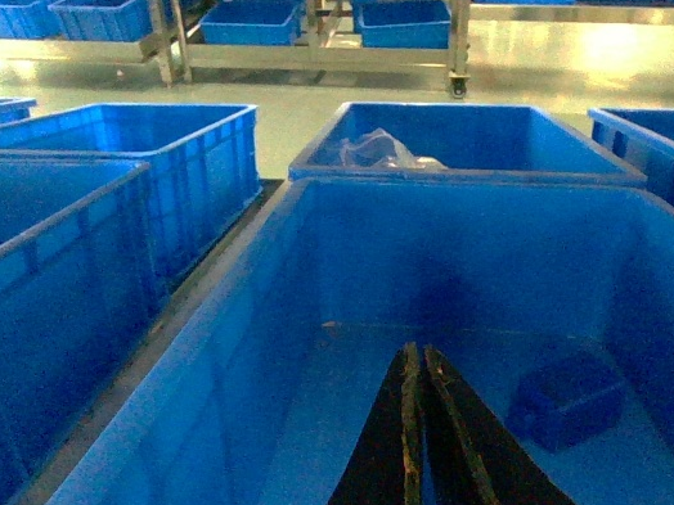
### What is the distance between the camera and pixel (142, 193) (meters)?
Around 0.540 m

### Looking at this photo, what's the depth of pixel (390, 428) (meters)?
Around 0.076 m

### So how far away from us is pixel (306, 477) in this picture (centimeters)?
Around 37.1 cm

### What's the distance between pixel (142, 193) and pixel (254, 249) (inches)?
Around 9.8 in

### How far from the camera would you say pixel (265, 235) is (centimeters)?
Around 36.6 cm

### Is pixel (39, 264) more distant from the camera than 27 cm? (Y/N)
Y

